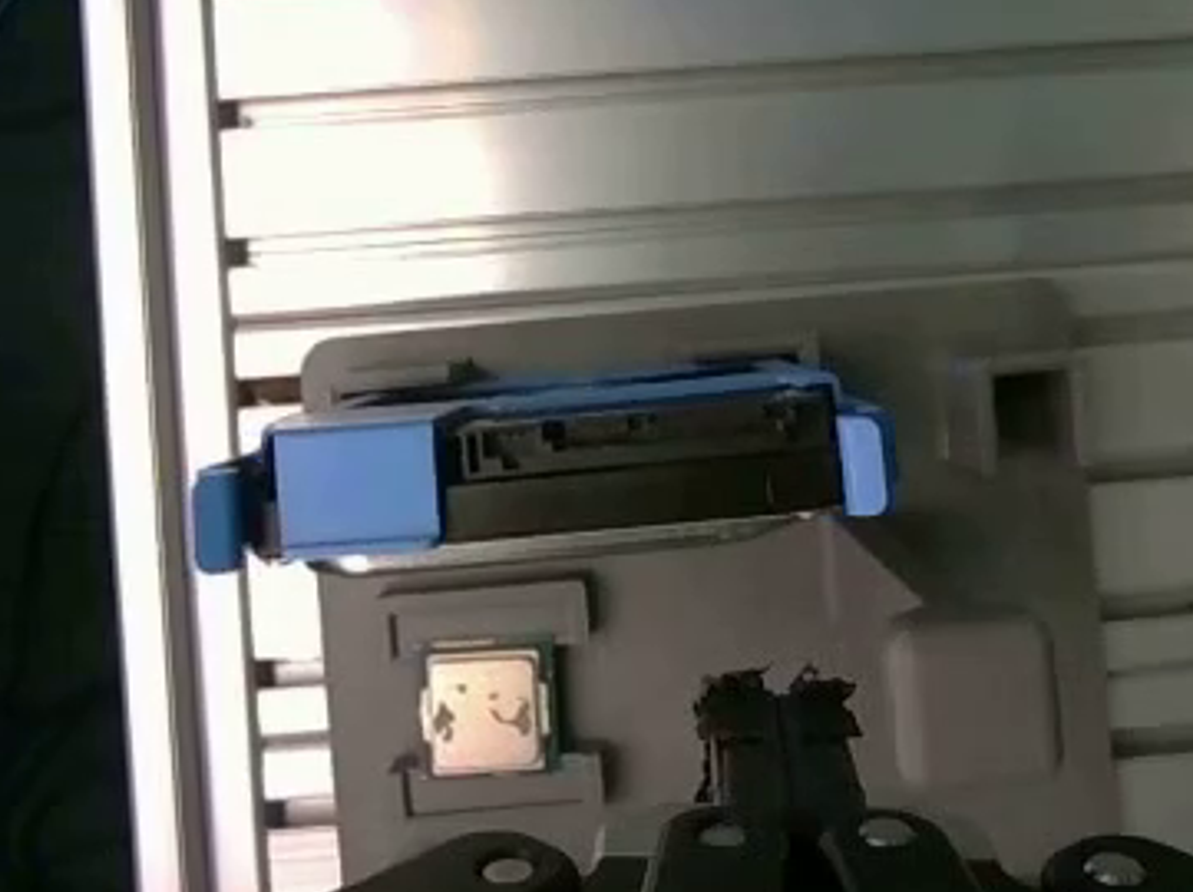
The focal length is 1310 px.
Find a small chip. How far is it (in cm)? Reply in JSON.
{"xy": [490, 698], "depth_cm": 34.8}
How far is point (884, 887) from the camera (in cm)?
10.3
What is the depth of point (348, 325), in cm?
36.9
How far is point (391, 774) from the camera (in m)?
0.349
